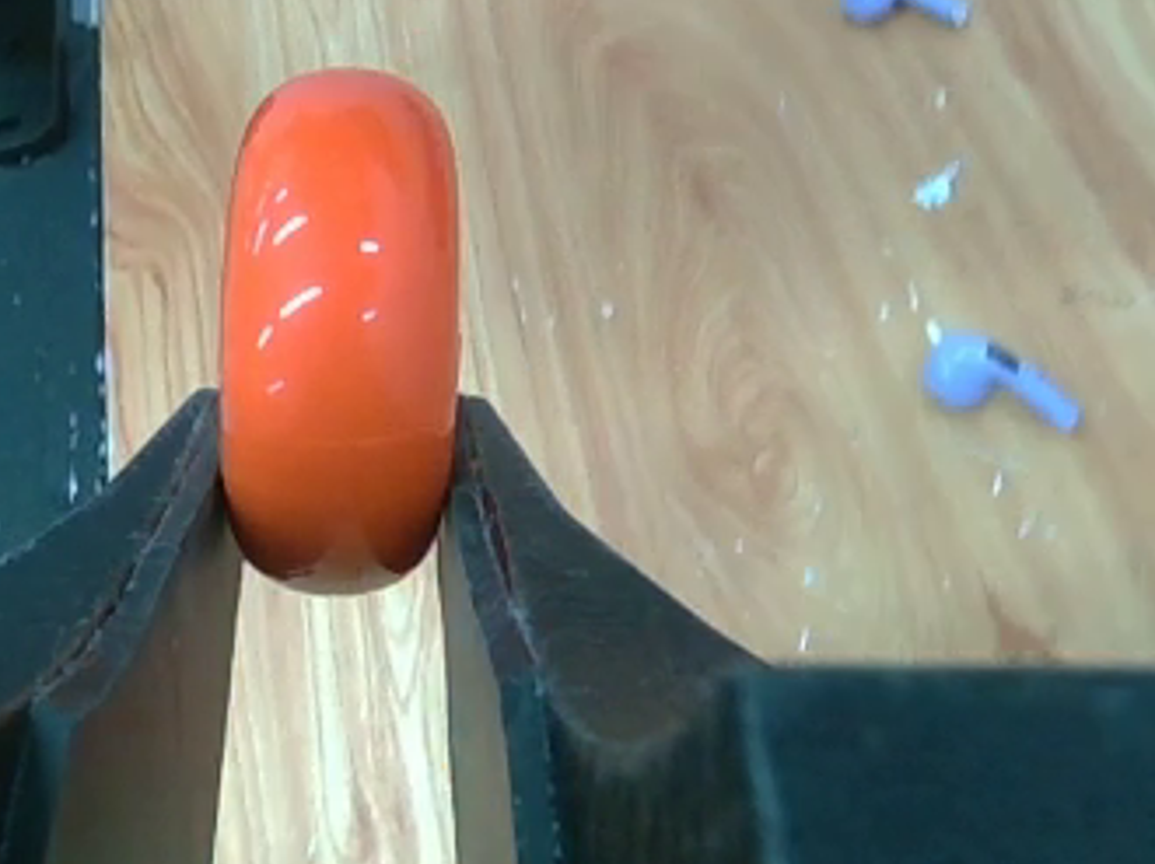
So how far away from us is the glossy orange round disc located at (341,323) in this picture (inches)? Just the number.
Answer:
4.3
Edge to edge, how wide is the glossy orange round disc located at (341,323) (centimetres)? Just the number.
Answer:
2.0
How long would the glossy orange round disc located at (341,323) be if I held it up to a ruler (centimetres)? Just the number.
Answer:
4.6
